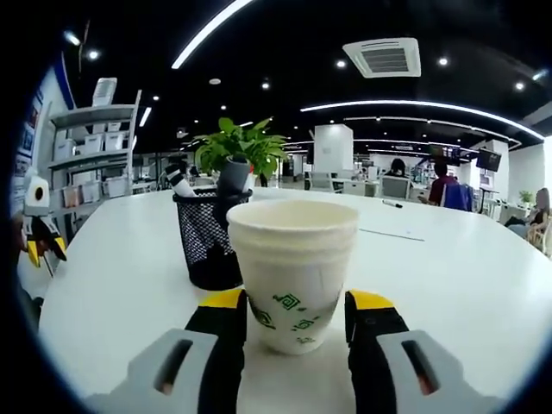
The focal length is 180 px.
Pixel (259,228) is it farther from camera than pixel (316,162)?
A) No
B) Yes
-> A) No
Range to pixel (419,84)?
A) 387 cm
B) 112 cm
C) 721 cm
D) 208 cm
-> D) 208 cm
What's the camera's distance to pixel (330,103)?
A) 733 cm
B) 378 cm
-> B) 378 cm
Now find how far pixel (259,228) is from pixel (330,103).
A) 464 cm
B) 163 cm
C) 275 cm
-> A) 464 cm
Pixel (408,214) is how far from the camera?
A) 52 cm
B) 31 cm
-> A) 52 cm
Let me know the depth of pixel (293,290).
A) 8 cm
B) 4 cm
C) 2 cm
D) 1 cm
-> A) 8 cm
